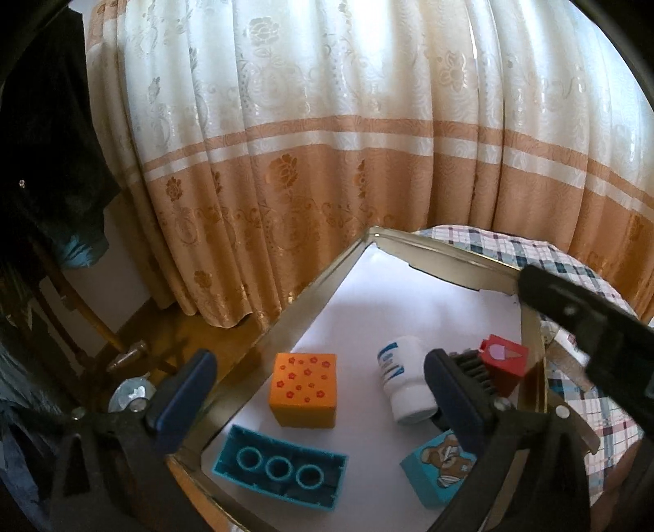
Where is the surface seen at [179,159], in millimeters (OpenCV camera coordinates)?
(-413, -354, 590)

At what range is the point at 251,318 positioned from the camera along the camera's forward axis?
1.045 metres

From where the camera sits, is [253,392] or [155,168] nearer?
[253,392]

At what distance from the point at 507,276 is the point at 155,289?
1276 millimetres

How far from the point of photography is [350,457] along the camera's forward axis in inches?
5.11

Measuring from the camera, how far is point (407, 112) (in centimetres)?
34.5

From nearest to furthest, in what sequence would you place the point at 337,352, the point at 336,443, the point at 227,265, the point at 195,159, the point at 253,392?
the point at 336,443 → the point at 253,392 → the point at 337,352 → the point at 195,159 → the point at 227,265

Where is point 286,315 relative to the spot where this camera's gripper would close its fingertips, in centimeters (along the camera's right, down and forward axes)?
(-2.3, -1.0, 4.7)

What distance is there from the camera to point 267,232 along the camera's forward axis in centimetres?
58.7

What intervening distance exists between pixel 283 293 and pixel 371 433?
0.577 m

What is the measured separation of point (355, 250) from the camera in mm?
258

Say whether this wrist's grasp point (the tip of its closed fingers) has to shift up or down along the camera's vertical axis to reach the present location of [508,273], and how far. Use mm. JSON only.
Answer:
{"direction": "up", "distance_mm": 42}

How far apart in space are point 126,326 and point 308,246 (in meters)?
1.090

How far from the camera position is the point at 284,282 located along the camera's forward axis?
67.4 centimetres

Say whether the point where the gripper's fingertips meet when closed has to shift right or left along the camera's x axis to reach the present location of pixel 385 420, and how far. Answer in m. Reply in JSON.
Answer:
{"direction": "right", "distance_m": 0.045}

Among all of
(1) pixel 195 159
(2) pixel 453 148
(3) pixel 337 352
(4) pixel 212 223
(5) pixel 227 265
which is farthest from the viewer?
(5) pixel 227 265

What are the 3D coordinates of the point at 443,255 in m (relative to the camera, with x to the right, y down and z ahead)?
(0.137, -0.027, 0.251)

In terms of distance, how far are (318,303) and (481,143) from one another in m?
0.389

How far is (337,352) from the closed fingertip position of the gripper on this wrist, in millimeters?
73

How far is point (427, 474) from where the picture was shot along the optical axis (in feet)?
0.300

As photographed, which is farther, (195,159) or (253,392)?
(195,159)

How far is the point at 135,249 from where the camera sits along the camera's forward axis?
2.878 feet

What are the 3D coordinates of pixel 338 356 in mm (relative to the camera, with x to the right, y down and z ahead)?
(15, 61, 194)

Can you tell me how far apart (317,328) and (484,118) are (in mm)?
425

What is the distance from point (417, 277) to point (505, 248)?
187 mm

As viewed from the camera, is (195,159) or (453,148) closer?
(453,148)

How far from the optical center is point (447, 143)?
1.159 ft
